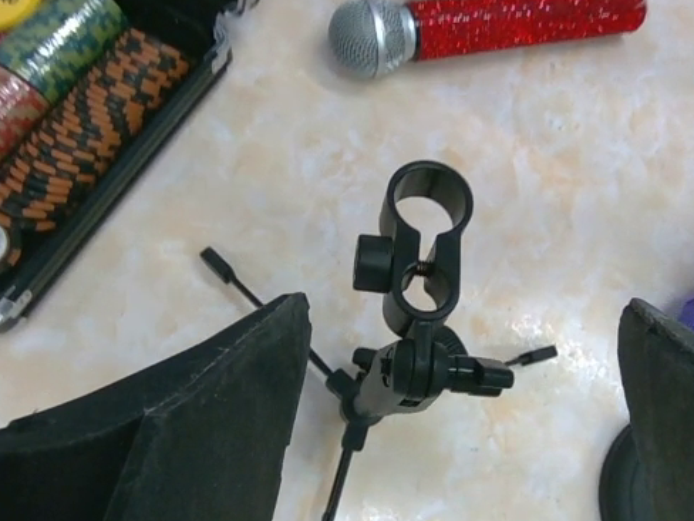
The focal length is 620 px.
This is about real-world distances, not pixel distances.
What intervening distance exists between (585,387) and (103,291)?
0.942ft

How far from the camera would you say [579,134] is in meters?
0.419

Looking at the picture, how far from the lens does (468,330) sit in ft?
1.227

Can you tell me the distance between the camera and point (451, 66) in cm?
42.6

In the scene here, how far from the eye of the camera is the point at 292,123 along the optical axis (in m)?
0.404

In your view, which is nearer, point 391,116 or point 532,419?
point 532,419

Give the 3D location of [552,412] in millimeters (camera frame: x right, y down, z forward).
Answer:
(125, 93, 363)

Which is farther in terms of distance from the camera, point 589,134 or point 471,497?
point 589,134

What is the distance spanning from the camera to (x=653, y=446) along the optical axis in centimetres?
11.3

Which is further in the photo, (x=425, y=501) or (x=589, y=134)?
(x=589, y=134)

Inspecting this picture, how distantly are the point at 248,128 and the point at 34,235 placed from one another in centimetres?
13.1

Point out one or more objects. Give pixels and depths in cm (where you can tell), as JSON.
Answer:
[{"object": "red microphone", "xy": [487, 24], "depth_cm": 39.7}, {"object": "tripod stand", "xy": [414, 306]}]

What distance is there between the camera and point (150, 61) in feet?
1.184

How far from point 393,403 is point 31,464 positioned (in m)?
0.140

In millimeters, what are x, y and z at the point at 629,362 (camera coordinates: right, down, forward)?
(63, 23, 129)

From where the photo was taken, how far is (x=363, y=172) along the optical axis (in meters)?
0.398

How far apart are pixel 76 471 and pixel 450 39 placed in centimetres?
37.6

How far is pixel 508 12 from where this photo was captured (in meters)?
0.398
